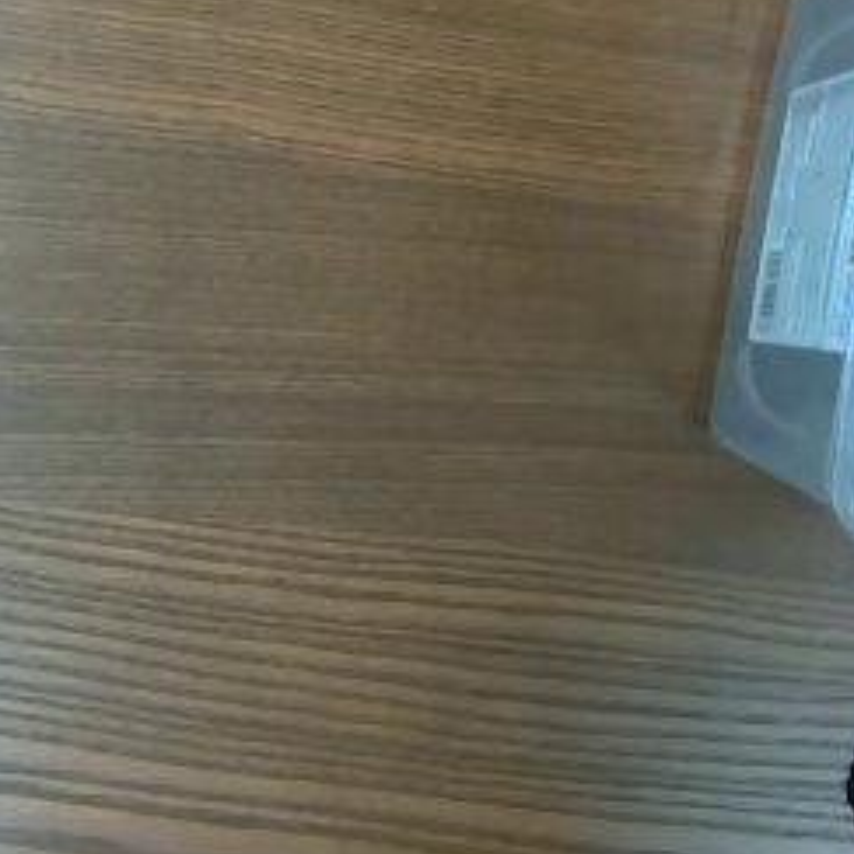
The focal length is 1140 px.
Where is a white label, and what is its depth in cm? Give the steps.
Pixel: (841, 110)
Opposite edges: (795, 344), (846, 76)
Span in pixels = √((846 − 795)² + (344 − 76)²) = 273 px
Physical span ≈ 8.2 cm
Depth = focal length × physical span / span in pixels = 1140 × 8.2 / 273 = 34.2 cm
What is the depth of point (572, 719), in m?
0.39
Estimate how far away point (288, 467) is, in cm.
37.1
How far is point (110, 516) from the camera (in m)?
0.36
